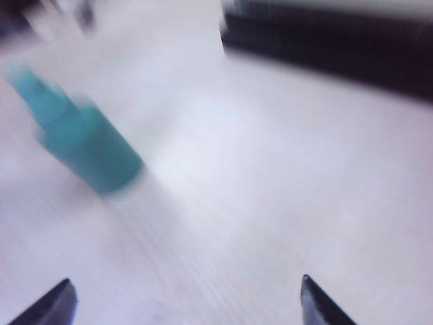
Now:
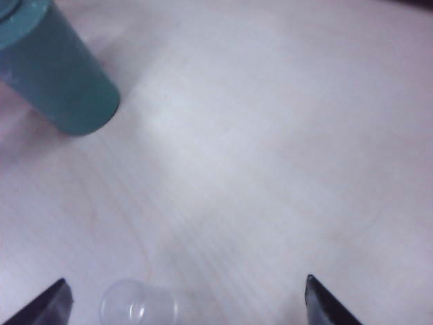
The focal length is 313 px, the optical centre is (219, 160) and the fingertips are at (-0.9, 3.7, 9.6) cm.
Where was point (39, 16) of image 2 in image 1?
[93, 124]
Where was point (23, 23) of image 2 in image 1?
[82, 131]
